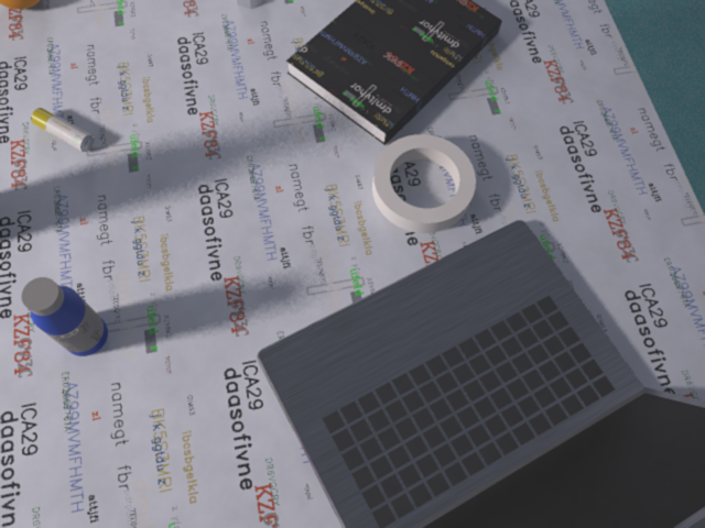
does the spot at (295, 186) sit further than 2000 mm away from the lens
Answer: no
Report the depth value at the battery at (62, 129). Use a full sentence.
Answer: The battery at (62, 129) sits 737 mm from the camera.
The book at (391, 57) — depth? Use a full sentence.
Answer: Looking through the camera, the book at (391, 57) is about 790 mm away.
What depth would a depth sensor at the camera report for the laptop at (486, 405)? Use a full sentence.
Answer: Looking through the camera, the laptop at (486, 405) is about 640 mm away.
